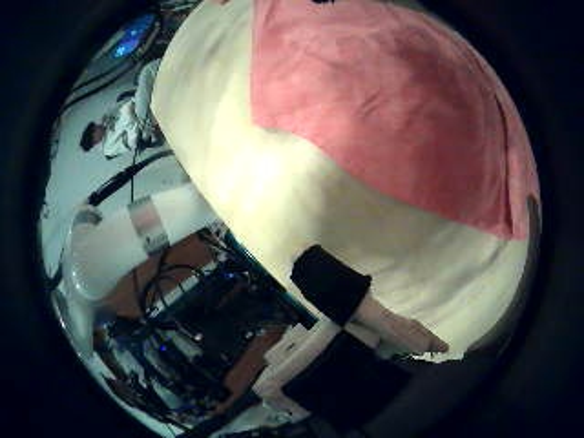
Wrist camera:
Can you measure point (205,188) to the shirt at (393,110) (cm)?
Roughly 23.3 centimeters.
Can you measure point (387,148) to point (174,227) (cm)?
Roughly 27.0 centimeters.
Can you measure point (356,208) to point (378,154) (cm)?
Roughly 4.1 centimeters.
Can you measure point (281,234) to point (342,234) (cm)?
Roughly 6.2 centimeters.
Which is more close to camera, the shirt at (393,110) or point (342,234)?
The shirt at (393,110).
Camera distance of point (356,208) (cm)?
Roughly 9.4 centimeters.
